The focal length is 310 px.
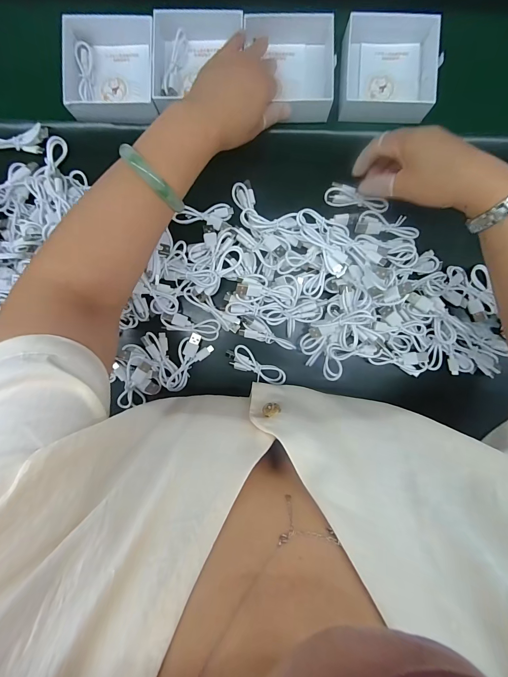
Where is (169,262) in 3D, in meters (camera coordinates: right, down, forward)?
(-0.097, -0.087, 0.356)

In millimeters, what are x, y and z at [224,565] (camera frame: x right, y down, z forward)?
(-15, 111, 151)

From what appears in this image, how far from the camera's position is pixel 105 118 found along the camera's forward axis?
1.205 feet

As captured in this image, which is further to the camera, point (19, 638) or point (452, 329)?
point (452, 329)

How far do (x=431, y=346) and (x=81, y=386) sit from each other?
0.369 m

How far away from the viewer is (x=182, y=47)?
36.9 cm

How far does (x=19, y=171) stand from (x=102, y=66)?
162mm

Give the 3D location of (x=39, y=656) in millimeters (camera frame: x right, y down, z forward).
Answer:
(-78, 116, 113)

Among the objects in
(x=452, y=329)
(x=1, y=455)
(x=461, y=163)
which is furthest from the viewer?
(x=452, y=329)

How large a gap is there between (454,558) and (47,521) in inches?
7.94

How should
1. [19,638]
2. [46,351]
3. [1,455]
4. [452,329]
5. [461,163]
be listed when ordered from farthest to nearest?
1. [452,329]
2. [461,163]
3. [46,351]
4. [1,455]
5. [19,638]

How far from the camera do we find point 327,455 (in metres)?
0.225

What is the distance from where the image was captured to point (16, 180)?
1.168 ft

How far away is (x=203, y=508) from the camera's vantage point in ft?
0.580

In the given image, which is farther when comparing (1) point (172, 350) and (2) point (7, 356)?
(1) point (172, 350)

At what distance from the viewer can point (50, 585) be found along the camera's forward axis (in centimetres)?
12.7

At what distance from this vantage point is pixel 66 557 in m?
0.135

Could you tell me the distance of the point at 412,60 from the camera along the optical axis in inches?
14.66

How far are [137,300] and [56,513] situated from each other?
25.1 cm

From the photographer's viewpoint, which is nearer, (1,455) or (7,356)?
(1,455)

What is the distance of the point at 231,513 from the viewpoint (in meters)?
0.177

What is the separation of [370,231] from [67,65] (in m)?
0.394
